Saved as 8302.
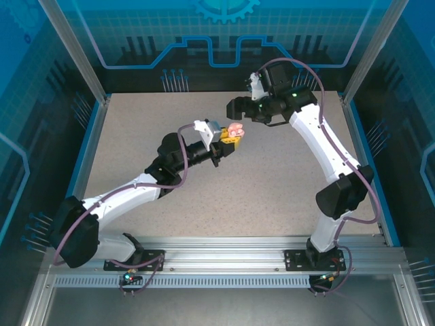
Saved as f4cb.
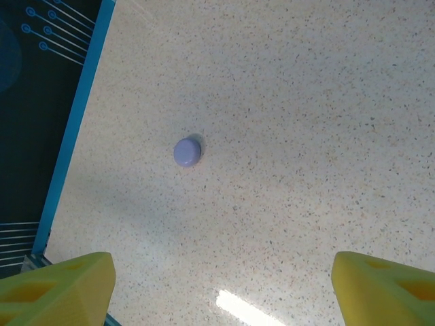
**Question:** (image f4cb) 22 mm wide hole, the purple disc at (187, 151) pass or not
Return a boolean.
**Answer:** False

